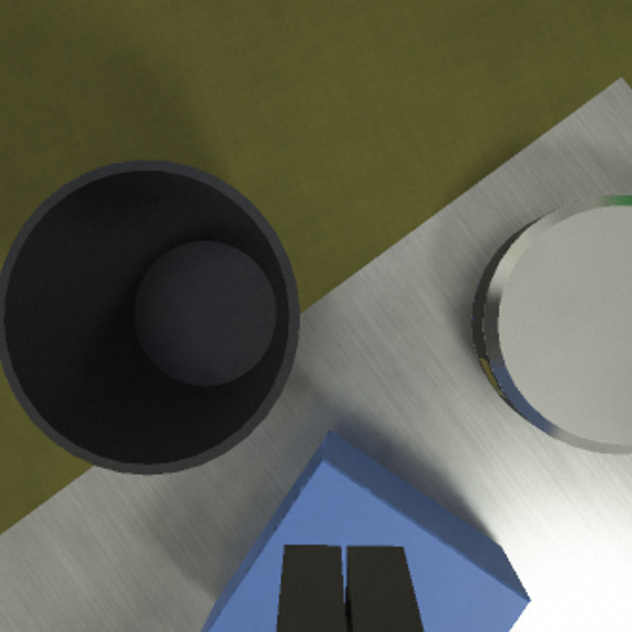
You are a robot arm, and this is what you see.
**Question:** From this vantage point, how far off is the cup @ 147,317? Round it. Reply in plain English.
**Answer:** Looks like 11in.

**Question:** If I'm looking through this camera, how far away is the spot at pixel 173,435? Round it. Reply in plain English.
**Answer:** It's 9in away.

**Question:** If you measured straight from the cup @ 147,317 to the box @ 365,513 with a ruler, what would you get? Round it. Reply in plain English.
**Answer:** About 4in apart.

**Question:** Who is nearer to the camera, the can @ 615,323 or the spot at pixel 270,4? Reply in plain English.
**Answer:** It looks like the can @ 615,323 is nearer.

**Question:** In terms of distance from the camera, does the spot at pixel 568,467 exceed the spot at pixel 441,596? (Y/N)
**Answer:** Y

**Question:** What distance separates the box @ 365,513 from the camera? Round it. Reply in plain English.
**Answer:** Looks like 9in.

**Question:** How far off is the spot at pixel 211,150 from whoever took this picture? Round it. Reply in plain English.
**Answer:** It's 11in away.

